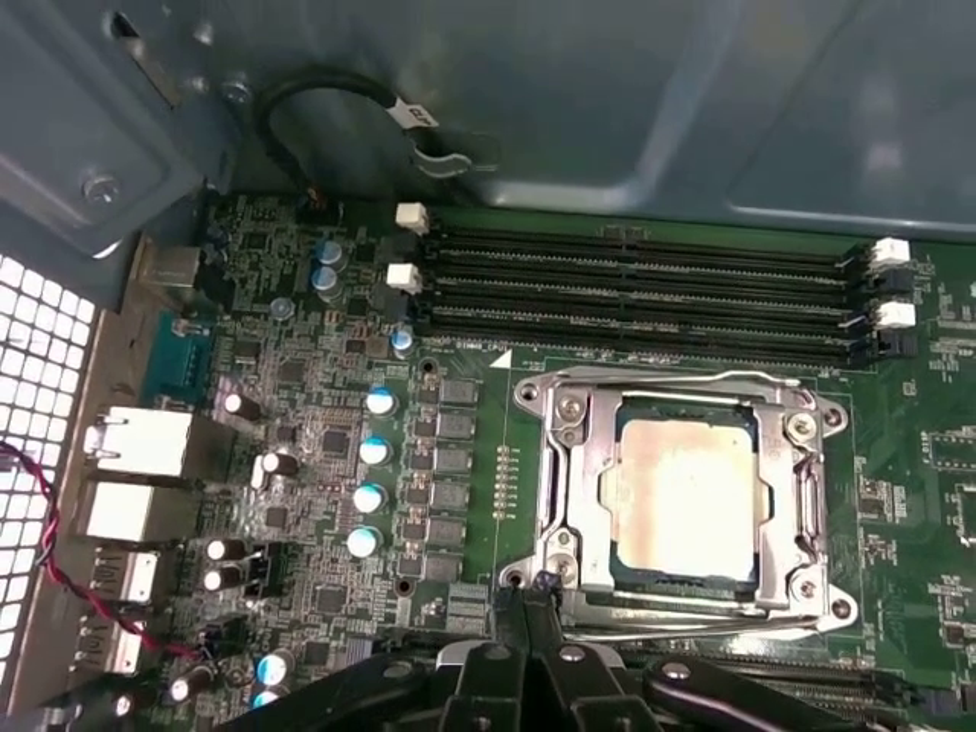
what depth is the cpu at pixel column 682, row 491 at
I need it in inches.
approx. 6.9 inches

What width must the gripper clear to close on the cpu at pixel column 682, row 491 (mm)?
approx. 45 millimeters

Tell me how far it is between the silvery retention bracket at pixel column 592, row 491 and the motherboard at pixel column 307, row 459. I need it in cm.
approx. 8.7 centimeters

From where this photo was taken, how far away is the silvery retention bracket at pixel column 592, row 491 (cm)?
approx. 17.7 centimeters

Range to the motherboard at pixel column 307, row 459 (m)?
approx. 0.187 meters

